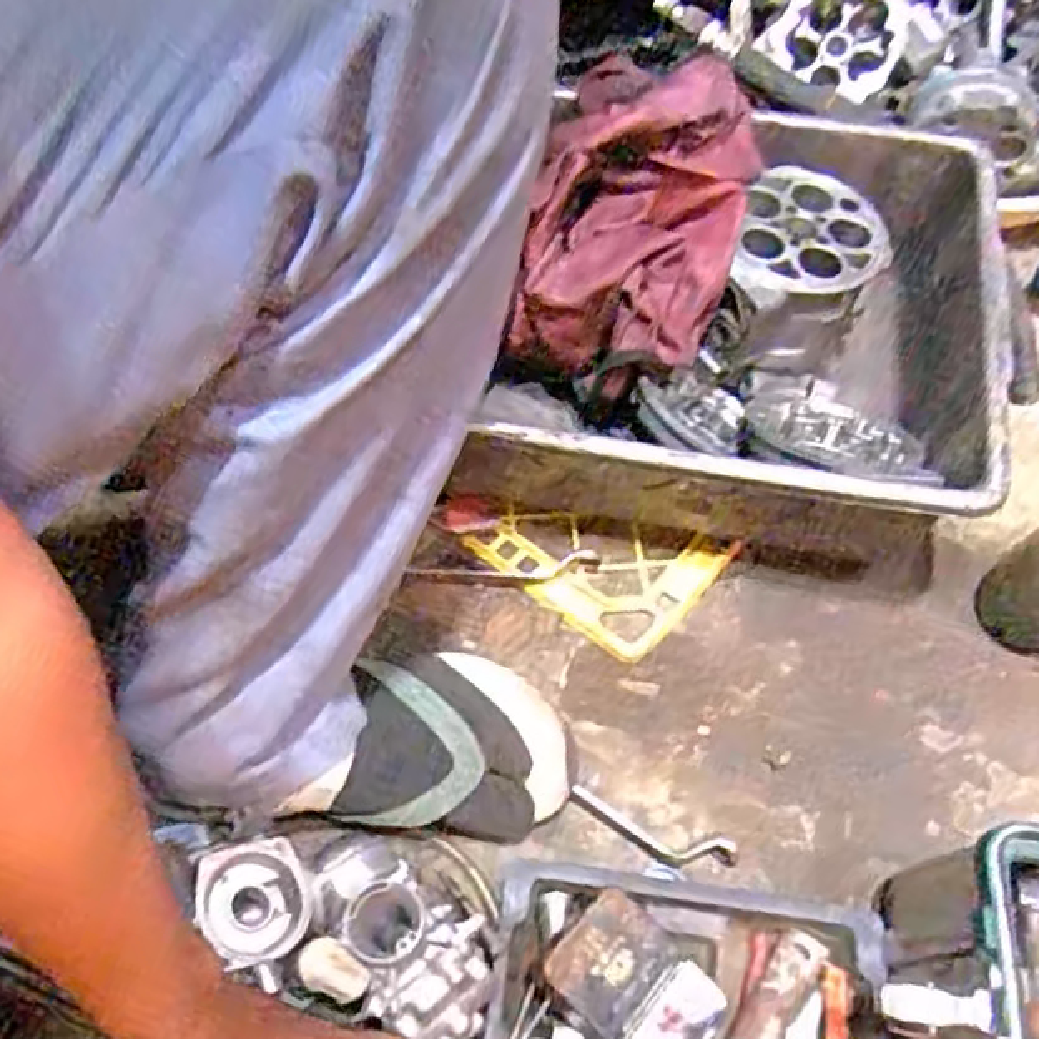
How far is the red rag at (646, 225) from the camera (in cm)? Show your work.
Edge pixels: (709, 52), (606, 396)
Actual span ~ 23.2 cm
Span in pixels = sqrt((709 - 606)**2 + (396 - 52)**2) = 359 px
Focal length ~ 990 px
Depth = focal length * actual span / span in pixels = 990 * 23.2 / 359 = 64.0 cm
